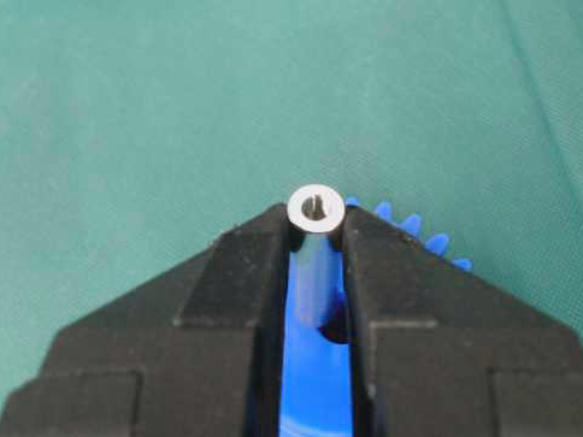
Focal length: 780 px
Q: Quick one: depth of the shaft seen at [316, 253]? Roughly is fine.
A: About 15 cm.
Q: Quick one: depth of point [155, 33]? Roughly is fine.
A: About 29 cm.
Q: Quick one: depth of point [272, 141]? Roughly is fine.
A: About 27 cm.
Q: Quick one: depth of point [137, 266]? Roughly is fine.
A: About 26 cm.
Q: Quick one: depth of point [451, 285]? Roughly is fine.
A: About 11 cm.
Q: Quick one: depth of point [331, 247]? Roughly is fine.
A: About 15 cm.
